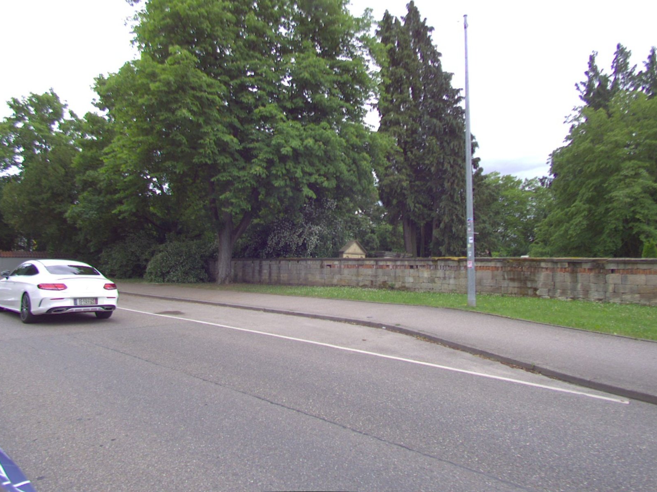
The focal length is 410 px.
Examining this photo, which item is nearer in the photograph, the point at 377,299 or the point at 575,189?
the point at 377,299

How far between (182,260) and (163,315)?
11.7 metres

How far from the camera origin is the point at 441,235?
87.7 ft

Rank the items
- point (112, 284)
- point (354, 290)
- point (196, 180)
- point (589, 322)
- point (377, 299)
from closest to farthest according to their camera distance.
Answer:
point (112, 284), point (589, 322), point (377, 299), point (354, 290), point (196, 180)

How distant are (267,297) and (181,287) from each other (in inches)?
300

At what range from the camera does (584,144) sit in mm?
29506

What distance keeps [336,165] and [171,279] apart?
1161 cm

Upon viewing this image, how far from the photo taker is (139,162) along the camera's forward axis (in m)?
17.5

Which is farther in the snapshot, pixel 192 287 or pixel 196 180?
pixel 196 180

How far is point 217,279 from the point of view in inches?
805

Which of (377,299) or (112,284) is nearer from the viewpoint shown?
(112,284)

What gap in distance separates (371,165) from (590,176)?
1976 centimetres

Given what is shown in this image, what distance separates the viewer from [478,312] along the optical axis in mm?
10925

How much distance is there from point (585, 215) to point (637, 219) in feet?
14.2

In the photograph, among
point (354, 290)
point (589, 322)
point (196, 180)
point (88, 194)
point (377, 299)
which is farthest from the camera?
point (88, 194)

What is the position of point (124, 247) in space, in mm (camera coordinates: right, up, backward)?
(-13688, -118, -26945)

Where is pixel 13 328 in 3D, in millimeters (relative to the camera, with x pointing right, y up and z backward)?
(-6533, -1663, -8250)

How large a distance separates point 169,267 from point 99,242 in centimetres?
771

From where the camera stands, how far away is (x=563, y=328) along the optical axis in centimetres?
864

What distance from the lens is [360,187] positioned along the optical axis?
64.1 feet

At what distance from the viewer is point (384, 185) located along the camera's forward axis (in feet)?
85.2

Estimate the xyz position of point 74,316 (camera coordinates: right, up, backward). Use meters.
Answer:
(-5.03, -1.35, -7.92)

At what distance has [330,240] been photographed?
2107 centimetres
